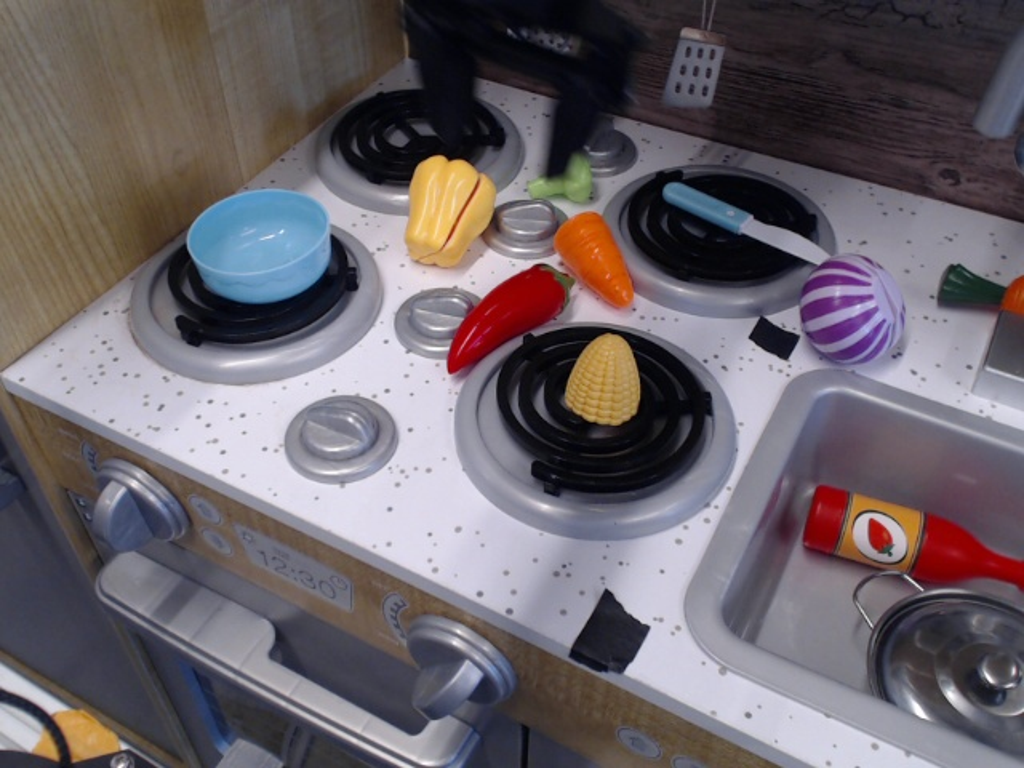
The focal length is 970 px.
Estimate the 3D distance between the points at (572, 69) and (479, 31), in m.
0.043
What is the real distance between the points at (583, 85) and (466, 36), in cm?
5.6
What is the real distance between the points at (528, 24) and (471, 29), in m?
0.034
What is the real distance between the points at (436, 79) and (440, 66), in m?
0.007
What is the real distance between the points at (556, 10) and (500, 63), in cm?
3.4
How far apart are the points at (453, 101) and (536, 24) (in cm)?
6.3
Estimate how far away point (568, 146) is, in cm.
38.8
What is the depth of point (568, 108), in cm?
37.5
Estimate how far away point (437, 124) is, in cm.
41.3
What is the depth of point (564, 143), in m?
0.388
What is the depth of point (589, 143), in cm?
41.0
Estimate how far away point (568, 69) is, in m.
0.375
